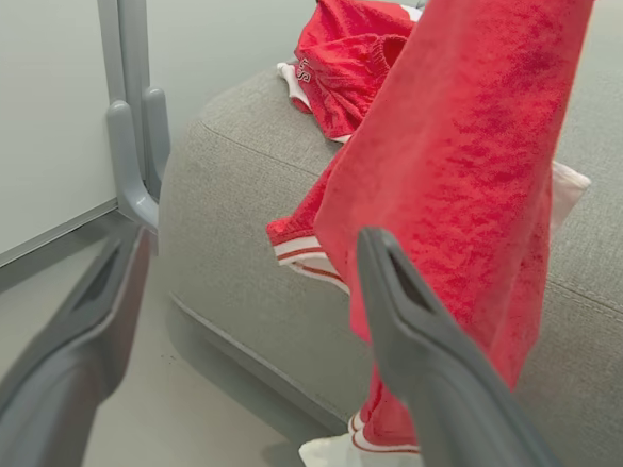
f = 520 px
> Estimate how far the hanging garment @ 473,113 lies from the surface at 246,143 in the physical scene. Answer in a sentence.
The distance is about 307 millimeters.
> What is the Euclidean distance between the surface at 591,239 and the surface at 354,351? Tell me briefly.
Straight line: 197 millimeters.
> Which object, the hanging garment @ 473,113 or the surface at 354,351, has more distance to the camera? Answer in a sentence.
The surface at 354,351 is the farther one.
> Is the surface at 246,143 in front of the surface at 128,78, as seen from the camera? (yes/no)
yes
